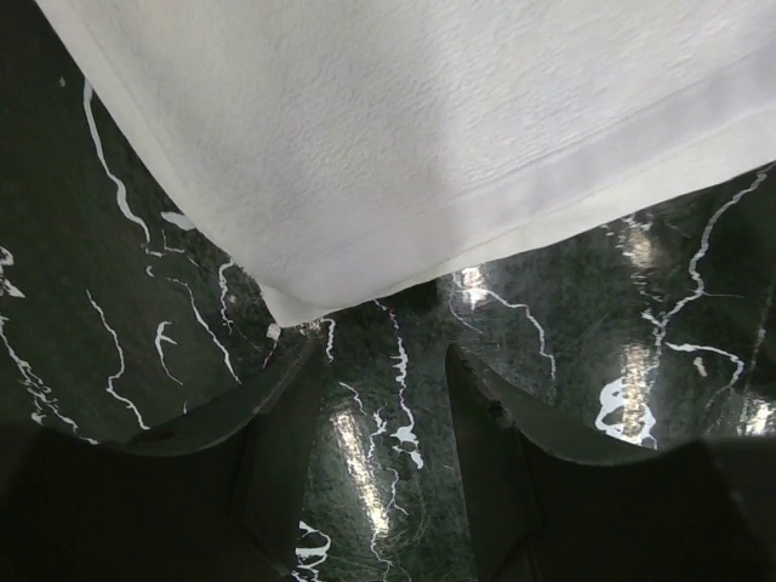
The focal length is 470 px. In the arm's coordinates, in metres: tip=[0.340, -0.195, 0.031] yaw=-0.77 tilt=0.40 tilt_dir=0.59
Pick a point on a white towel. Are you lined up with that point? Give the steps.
White towel: at (365, 148)
Going straight down, the gripper lands at: (379, 322)
Offset right in the picture ≈ -0.005 m
Offset up in the picture ≈ 0.061 m
Picture right, in the arm's axes = (cos(yaw), sin(yaw)) = (cos(-0.77), sin(-0.77)) = (0.718, -0.696)
Picture up, in the arm's axes = (-sin(yaw), cos(yaw)) = (0.696, 0.718)
Move = offset right * picture right + offset up * picture up = -0.005 * (0.718, -0.696) + 0.061 * (0.696, 0.718) = (0.039, 0.047) m
New position = tip + move = (0.340, -0.195) + (0.039, 0.047) = (0.379, -0.148) m
Distance to move = sqrt(0.039^2 + 0.047^2) = 0.061 m
Lined up (within 0.02 m)? 0.061 >= 0.02, so no
